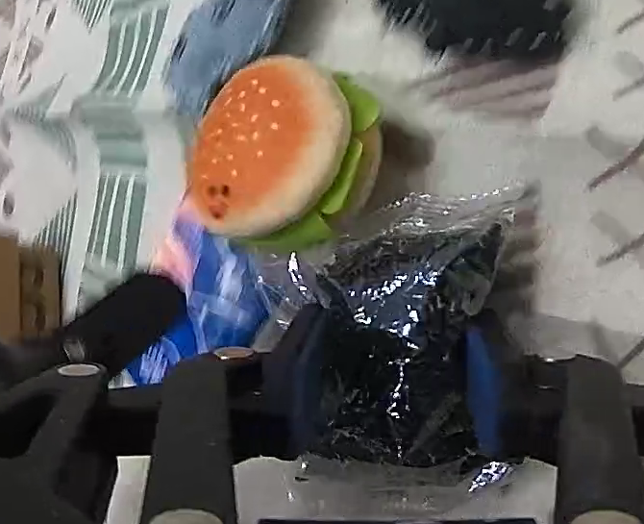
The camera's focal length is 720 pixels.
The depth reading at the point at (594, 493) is 64 mm.
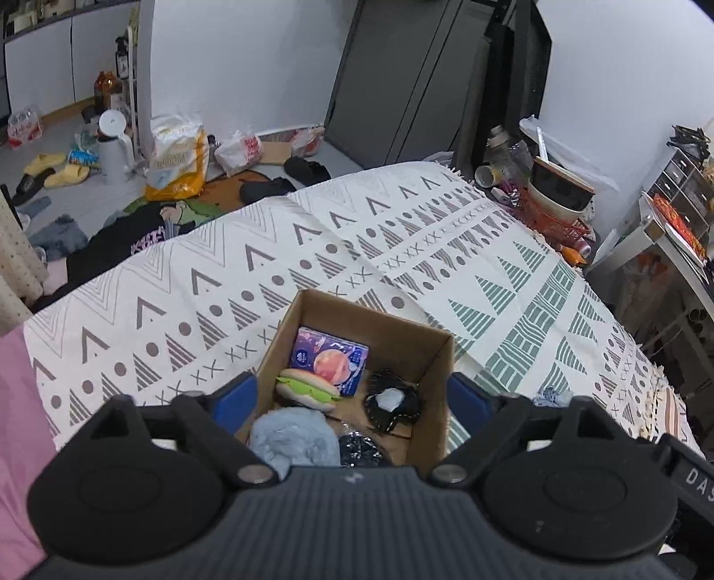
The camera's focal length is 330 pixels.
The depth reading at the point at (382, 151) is 1430 mm.
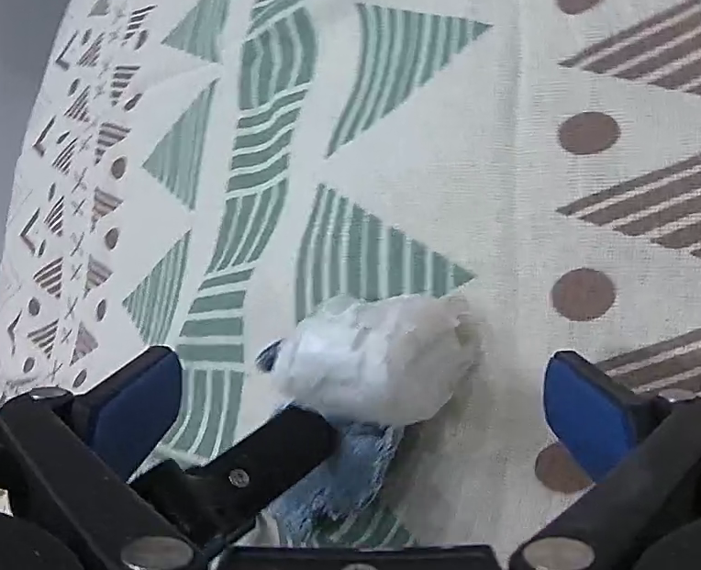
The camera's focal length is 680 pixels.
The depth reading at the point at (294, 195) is 268 mm.
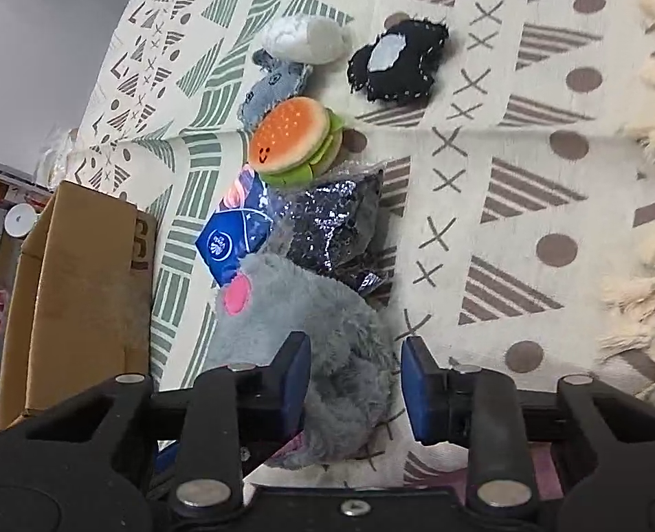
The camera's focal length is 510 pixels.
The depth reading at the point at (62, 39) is 1367 mm.
